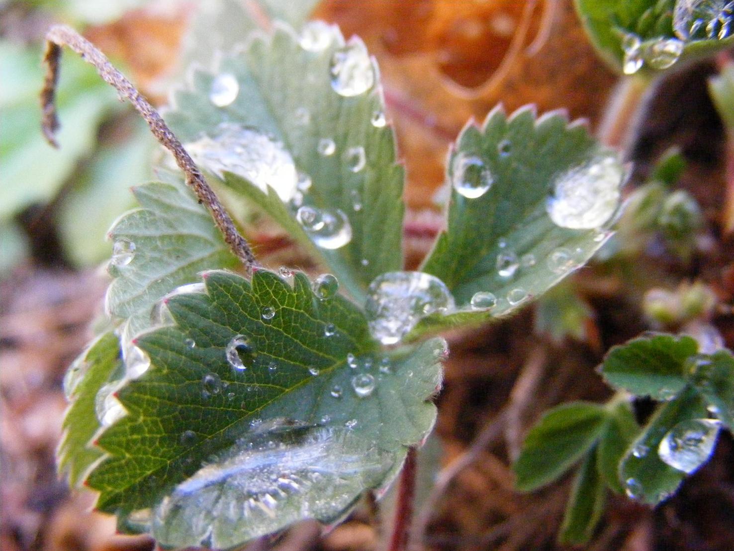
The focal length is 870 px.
In this picture, how far from the camera is the reddish plant stem @ x=146, y=113?
Answer:
62 mm
Does the green leaflet @ x=302, y=142 measure less than 30 mm from side to side?
Answer:
Yep
